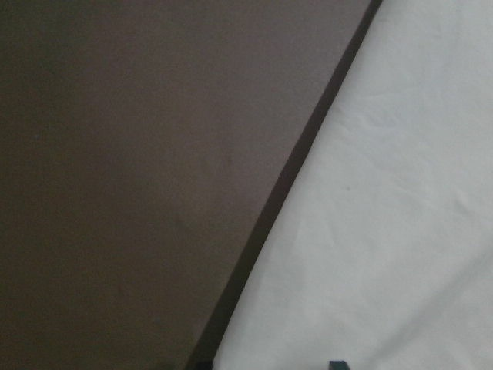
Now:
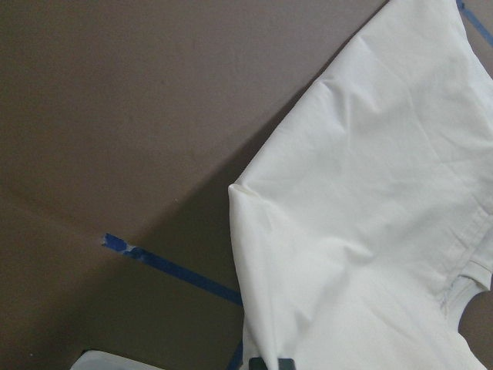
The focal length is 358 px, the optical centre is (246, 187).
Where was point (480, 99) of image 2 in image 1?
out of view
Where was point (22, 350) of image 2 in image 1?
out of view
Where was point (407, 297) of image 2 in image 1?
out of view
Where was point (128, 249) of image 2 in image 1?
out of view
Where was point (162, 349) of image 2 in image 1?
out of view
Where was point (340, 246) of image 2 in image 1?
out of view
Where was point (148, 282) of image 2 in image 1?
out of view
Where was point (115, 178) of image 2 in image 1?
out of view
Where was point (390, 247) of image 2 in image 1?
out of view
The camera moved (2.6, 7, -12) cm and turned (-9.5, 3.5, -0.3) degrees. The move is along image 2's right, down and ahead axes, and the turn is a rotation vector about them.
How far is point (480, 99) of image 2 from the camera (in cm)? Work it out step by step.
In image 1: out of view, so can't triangulate
Depth by eye ≈ 41.4 cm
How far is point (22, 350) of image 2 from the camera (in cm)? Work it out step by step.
In image 1: out of view, so can't triangulate
Depth by eye ≈ 26.0 cm
